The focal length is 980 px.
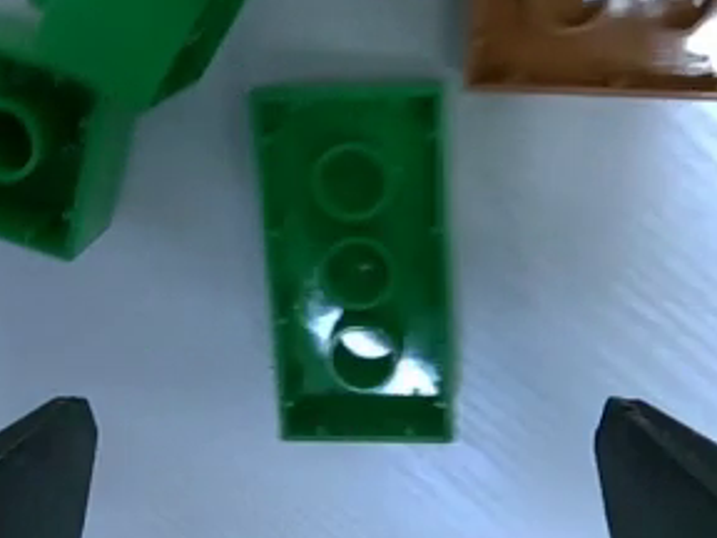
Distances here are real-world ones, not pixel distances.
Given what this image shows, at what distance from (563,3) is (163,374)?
100 millimetres

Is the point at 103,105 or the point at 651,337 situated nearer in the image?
the point at 103,105

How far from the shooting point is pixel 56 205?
165 millimetres

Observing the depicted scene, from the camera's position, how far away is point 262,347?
18.5cm

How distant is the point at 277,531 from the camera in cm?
19.9

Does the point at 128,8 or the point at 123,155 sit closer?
the point at 128,8

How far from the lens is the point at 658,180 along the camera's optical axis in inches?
6.51

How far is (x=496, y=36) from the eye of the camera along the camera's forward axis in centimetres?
15.1

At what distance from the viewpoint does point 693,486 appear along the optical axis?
10.8 cm

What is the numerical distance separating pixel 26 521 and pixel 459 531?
10.0 centimetres

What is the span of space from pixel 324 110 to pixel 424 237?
2.7cm

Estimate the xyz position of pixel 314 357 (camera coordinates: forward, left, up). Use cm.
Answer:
(17.5, 0.8, -1.6)

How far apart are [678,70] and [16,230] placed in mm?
108

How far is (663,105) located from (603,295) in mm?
35

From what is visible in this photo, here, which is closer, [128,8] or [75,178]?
[128,8]

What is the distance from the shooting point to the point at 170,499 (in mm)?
199

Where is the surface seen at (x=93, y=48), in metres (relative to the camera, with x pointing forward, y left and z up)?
(0.138, 0.037, 0.031)

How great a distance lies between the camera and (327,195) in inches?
6.48

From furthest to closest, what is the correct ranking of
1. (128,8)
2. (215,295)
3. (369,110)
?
(215,295) → (369,110) → (128,8)

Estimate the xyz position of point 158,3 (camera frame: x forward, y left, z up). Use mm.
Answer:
(135, 28, 36)

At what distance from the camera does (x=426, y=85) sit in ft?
0.508

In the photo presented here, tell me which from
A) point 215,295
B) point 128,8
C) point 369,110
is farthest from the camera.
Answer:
point 215,295

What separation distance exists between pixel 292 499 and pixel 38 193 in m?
0.078
